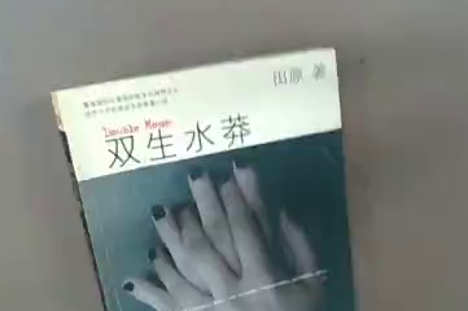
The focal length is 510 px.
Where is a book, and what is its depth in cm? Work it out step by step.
Location: (208, 169)
Edges: (94, 257), (345, 194)
Size in the image = sqrt((345 - 94)^2 + (257 - 194)^2) = 259 px
Actual size ≈ 16.3 cm
Distance = focal length * actual size / size in the image = 510 * 16.3 / 259 = 32.1 cm
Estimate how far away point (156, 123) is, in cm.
28.5
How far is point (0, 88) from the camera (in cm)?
29.5
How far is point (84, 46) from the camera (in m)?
0.297
